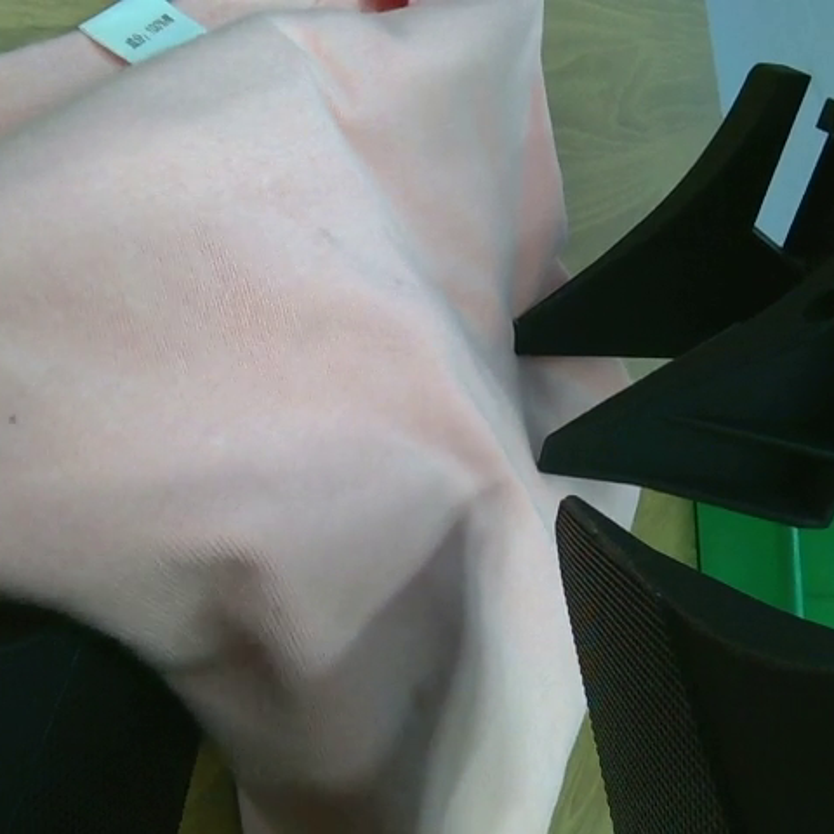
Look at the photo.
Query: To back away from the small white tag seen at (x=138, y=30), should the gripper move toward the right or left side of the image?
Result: Right.
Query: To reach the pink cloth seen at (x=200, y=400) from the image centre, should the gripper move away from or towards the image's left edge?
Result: Towards.
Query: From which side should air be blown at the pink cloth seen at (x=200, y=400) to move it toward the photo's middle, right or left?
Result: Left.
